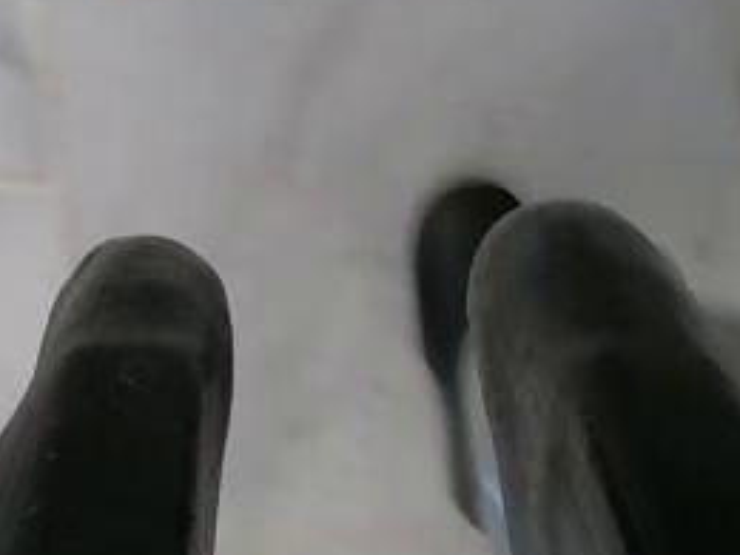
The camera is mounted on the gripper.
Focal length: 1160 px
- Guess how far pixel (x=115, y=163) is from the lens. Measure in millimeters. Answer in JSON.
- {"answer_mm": 624}
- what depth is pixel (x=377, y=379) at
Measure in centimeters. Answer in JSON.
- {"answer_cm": 65.5}
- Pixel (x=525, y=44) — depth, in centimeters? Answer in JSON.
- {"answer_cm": 63.6}
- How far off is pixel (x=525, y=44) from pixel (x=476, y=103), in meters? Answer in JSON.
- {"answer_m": 0.042}
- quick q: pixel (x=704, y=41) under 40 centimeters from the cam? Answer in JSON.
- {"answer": false}
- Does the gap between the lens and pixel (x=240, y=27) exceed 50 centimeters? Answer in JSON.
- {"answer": true}
